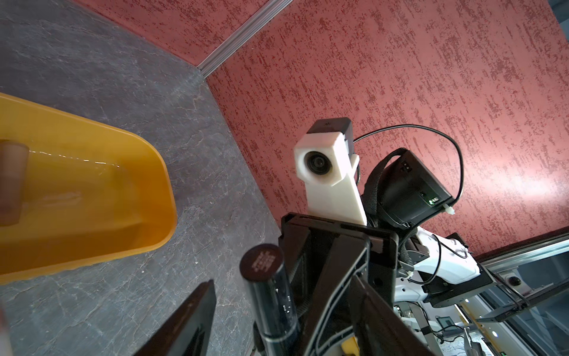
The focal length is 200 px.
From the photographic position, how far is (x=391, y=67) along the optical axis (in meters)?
0.638

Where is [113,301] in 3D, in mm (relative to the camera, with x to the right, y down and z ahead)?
(-208, 144, 246)

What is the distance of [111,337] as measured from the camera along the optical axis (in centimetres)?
23.0

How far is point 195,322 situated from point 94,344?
0.829 ft

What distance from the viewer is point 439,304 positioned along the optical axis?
35.8 cm

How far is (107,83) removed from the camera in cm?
37.3

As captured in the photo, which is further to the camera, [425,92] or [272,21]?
[272,21]

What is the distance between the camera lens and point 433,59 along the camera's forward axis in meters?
0.606

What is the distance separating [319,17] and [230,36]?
31.7 centimetres

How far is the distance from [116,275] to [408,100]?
80.5 cm

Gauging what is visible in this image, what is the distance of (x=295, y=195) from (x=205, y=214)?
40.3 centimetres

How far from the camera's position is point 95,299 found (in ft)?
0.762

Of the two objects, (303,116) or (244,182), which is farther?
(303,116)

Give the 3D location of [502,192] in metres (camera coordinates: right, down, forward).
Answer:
(0.671, 0.044, 0.607)

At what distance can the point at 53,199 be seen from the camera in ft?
0.774

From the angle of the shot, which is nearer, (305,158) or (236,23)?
(305,158)

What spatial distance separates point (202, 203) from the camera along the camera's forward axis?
1.492 feet
